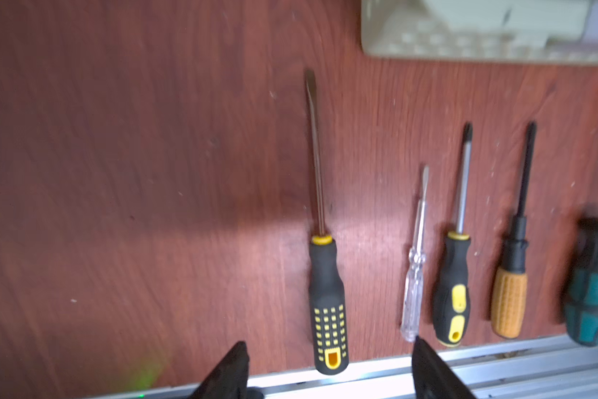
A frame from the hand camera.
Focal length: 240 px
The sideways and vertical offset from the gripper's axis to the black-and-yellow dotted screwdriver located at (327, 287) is 5mm to the left and 33mm down.
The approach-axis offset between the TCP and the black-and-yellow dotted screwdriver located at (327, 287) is 62mm.
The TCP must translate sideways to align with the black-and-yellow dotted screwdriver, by 5mm to the left.
